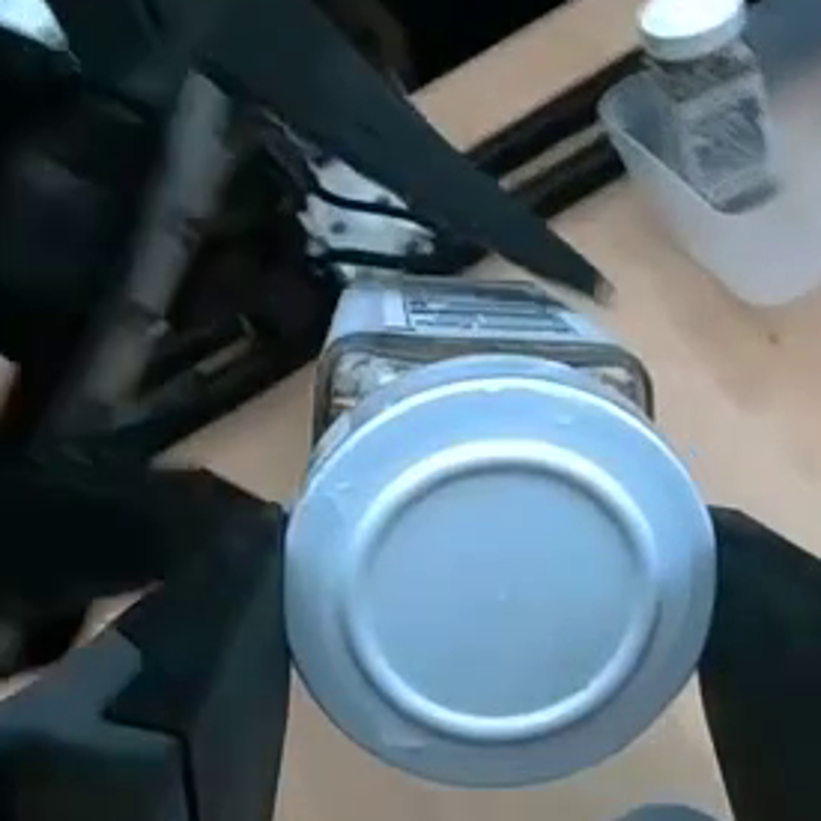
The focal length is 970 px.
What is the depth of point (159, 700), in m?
0.063
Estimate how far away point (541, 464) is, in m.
0.093
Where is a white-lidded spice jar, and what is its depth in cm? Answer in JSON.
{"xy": [691, 19], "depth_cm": 41.0}
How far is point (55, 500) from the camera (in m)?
0.164
